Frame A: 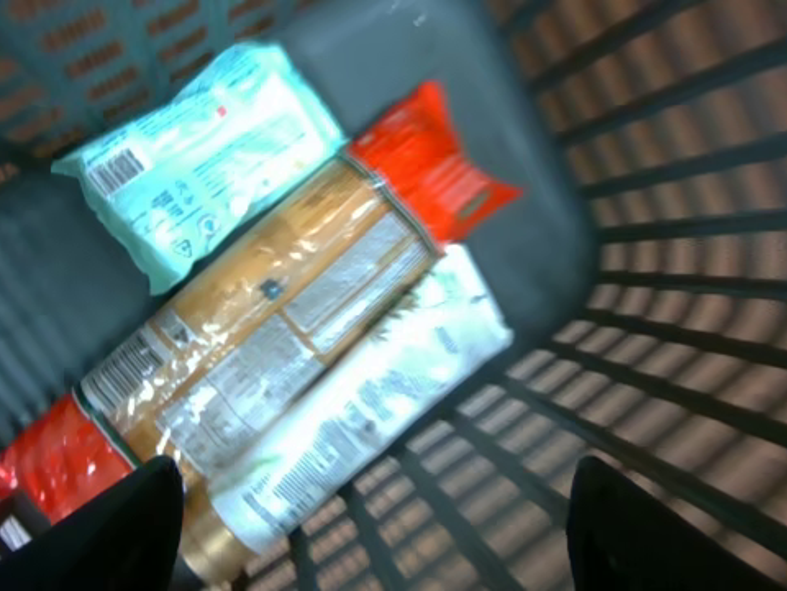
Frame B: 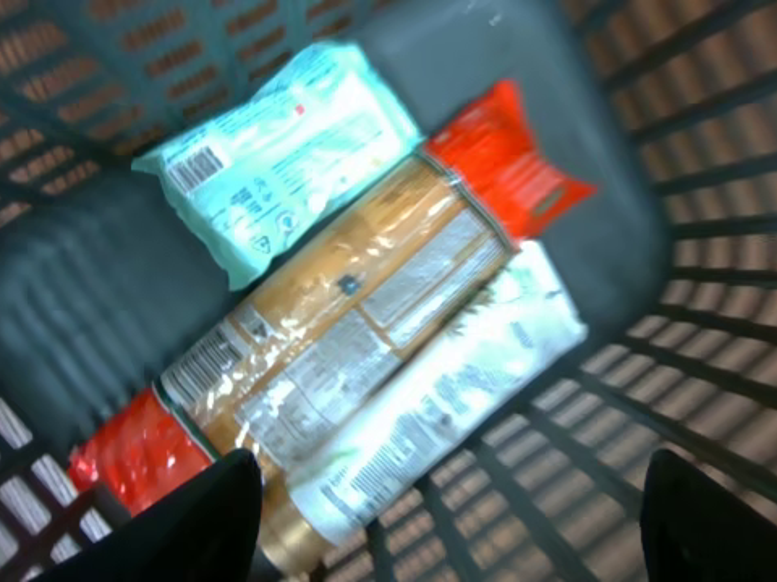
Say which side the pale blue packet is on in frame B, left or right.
left
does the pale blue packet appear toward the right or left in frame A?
left
